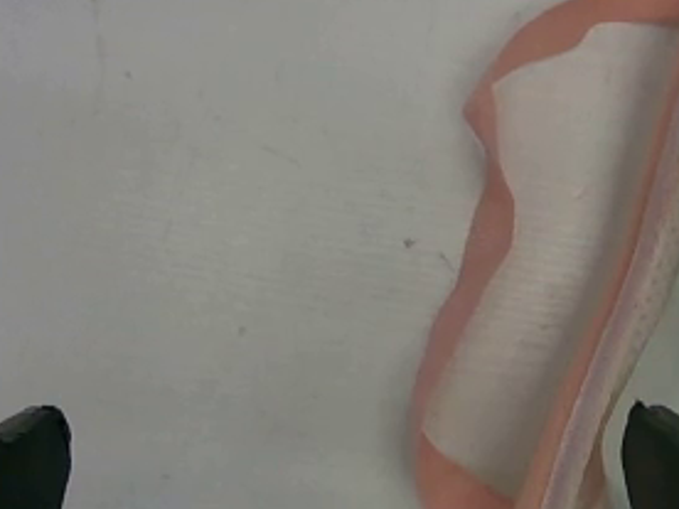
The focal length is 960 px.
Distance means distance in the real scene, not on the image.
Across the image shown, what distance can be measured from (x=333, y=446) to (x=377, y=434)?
0.013 m

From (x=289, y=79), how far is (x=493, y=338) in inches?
3.91

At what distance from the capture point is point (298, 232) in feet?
0.944

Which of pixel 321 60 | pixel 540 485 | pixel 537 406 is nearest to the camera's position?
pixel 540 485

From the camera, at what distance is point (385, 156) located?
28.8 centimetres

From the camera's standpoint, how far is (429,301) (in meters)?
0.282

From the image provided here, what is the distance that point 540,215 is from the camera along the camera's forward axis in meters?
0.281

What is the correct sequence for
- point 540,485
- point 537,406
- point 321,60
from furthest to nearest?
1. point 321,60
2. point 537,406
3. point 540,485

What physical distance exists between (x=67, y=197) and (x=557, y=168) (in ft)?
0.482

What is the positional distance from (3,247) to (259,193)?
3.08 inches

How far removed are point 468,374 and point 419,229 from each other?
0.148ft

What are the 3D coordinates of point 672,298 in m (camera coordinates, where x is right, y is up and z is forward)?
(0.088, -0.012, 0.247)

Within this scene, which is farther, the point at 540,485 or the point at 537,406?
the point at 537,406

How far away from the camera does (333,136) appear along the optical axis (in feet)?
0.954

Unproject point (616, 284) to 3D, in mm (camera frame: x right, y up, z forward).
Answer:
(74, -8, 250)

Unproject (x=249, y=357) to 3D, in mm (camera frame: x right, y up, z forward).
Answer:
(-26, -30, 284)

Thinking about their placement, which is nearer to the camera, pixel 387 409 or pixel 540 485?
pixel 540 485

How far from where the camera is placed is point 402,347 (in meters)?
0.281

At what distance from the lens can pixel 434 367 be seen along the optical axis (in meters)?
0.278

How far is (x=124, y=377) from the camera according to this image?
0.939 ft

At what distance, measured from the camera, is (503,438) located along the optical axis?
0.273 m

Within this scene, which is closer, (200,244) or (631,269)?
(631,269)

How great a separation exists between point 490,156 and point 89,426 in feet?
0.467
